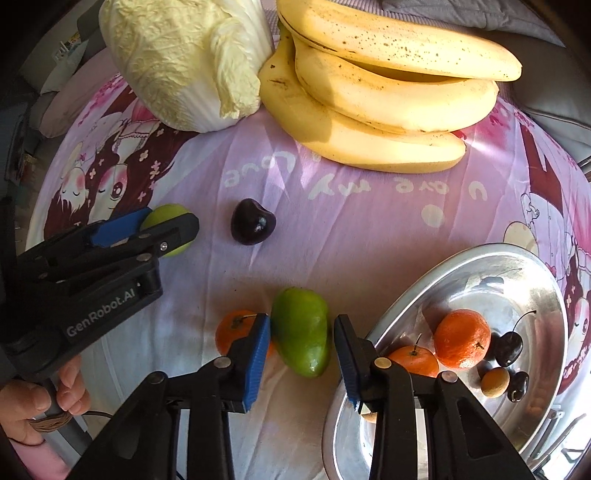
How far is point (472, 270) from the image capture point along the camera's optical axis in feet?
0.38

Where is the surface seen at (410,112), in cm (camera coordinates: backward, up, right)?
(-10.3, 8.9, 6.7)

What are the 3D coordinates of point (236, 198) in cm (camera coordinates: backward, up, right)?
(-15.8, 4.5, -4.6)

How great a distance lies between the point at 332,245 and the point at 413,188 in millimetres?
77

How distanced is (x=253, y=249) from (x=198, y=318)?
0.218ft

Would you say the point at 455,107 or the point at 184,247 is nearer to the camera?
the point at 455,107

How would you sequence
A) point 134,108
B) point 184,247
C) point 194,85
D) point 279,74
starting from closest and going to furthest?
point 194,85, point 279,74, point 184,247, point 134,108

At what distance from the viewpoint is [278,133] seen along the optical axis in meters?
0.16

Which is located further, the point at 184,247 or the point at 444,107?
the point at 184,247

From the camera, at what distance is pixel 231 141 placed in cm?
16.6

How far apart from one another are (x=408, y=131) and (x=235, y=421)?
239mm

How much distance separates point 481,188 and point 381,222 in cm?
10.6

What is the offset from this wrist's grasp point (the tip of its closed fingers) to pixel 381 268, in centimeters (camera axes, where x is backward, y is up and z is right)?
(-1.3, 3.1, 5.3)

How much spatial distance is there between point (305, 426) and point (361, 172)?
0.629 ft

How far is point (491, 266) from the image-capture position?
4.47 inches

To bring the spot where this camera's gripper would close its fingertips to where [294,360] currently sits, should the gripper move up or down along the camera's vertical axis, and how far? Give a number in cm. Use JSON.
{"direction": "down", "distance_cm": 1.9}

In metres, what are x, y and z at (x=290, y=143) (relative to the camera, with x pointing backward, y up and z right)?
(-0.159, 0.091, -0.007)

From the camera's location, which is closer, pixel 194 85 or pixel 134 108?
pixel 194 85

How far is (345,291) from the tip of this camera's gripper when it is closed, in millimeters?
36

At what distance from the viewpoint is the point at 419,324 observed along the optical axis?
5.31 inches

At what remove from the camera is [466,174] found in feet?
0.47

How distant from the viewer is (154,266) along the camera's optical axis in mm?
79

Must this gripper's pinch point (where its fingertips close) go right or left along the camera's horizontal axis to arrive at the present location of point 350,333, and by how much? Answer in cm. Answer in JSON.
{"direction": "right", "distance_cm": 2.2}

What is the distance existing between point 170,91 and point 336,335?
0.568 ft

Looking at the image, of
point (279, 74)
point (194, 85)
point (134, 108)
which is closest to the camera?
point (194, 85)

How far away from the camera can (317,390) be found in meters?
0.14

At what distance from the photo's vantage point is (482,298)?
0.13 meters
